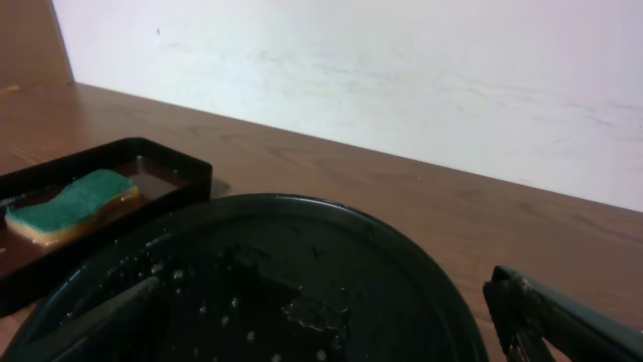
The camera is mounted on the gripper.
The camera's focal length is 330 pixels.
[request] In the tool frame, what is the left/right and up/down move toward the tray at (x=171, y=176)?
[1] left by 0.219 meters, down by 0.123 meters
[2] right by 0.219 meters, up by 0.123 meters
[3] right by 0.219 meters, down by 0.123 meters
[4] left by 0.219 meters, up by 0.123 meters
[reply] 1
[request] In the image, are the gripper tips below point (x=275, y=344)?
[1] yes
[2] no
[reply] 2
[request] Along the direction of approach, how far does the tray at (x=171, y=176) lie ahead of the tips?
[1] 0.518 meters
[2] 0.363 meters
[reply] 2
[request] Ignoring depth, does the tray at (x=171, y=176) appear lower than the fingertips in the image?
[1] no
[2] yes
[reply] 1
